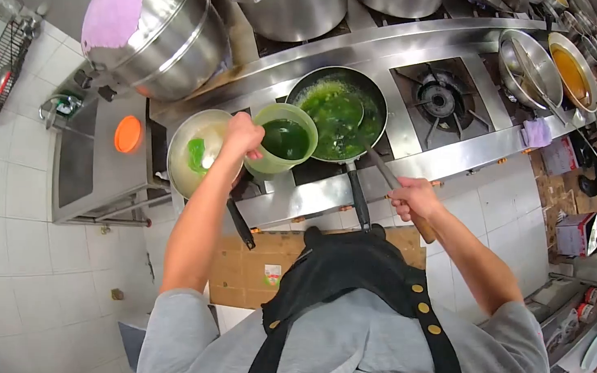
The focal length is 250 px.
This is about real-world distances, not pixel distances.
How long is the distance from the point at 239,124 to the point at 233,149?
0.053 metres

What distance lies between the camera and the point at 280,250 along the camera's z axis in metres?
1.486

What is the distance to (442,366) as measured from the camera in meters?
0.157

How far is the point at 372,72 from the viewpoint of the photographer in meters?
0.746

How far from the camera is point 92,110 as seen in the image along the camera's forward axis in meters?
0.881

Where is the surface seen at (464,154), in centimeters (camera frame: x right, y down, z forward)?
(52.6, -9.6, 66.9)

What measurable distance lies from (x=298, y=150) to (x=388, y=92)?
1.182 ft

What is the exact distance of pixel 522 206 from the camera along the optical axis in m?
1.201

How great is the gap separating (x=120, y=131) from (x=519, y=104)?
151.3 cm

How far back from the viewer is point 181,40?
554 mm

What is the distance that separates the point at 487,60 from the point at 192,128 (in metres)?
1.099

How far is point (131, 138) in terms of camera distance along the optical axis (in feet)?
2.572

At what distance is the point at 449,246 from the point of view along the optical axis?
1.227 feet

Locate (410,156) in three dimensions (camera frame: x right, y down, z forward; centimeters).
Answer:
(33.0, -8.6, 69.0)

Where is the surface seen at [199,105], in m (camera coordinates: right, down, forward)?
(-0.379, -0.310, 0.882)

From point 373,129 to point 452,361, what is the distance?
0.612 metres

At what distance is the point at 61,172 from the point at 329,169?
1.318 m

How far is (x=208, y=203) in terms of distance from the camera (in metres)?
0.370
